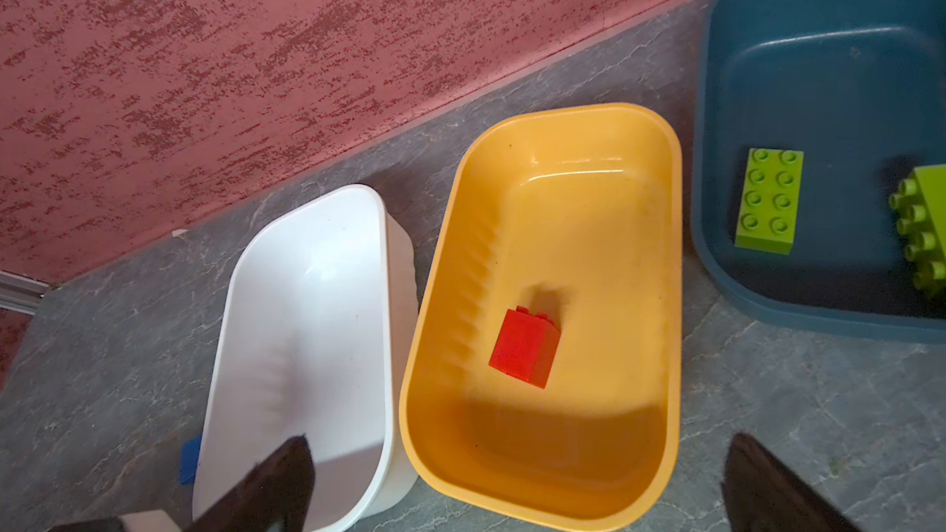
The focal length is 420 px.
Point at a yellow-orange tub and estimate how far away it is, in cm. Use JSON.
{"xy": [568, 165], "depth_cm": 35.5}
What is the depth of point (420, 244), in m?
0.40
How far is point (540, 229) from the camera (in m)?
0.35
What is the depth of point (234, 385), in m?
0.34
